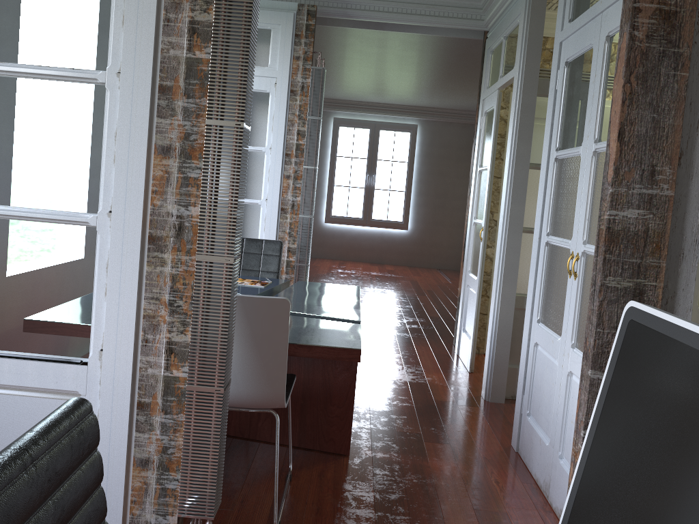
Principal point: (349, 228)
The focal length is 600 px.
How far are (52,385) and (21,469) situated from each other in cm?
140

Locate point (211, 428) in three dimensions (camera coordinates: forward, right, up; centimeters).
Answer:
(182, -42, -60)

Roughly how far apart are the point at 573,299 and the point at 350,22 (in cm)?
365

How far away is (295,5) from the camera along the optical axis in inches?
191

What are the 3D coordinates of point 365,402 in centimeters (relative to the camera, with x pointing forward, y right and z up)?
(383, 10, -110)

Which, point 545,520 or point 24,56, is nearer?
point 24,56

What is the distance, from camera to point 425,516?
99.3 inches

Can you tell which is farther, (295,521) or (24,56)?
(295,521)

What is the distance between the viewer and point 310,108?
487 centimetres

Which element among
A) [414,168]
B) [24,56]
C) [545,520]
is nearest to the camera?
[24,56]

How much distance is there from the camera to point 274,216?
194 inches

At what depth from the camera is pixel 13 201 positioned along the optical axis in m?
1.85

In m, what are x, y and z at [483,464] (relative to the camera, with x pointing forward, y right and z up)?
(3.07, 0.68, -1.20)

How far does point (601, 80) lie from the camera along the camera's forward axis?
101 inches

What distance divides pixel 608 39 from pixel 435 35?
9.99 feet

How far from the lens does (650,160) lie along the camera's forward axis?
1.68 meters

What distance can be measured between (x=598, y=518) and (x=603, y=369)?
3.72ft

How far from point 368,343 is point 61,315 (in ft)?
12.1

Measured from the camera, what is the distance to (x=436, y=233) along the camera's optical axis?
1149cm

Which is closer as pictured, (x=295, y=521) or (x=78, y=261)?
(x=78, y=261)

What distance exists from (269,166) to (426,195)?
6.87 meters

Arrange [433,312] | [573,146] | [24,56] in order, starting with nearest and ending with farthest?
[24,56], [573,146], [433,312]

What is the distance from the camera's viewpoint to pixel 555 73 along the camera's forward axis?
3.15 meters
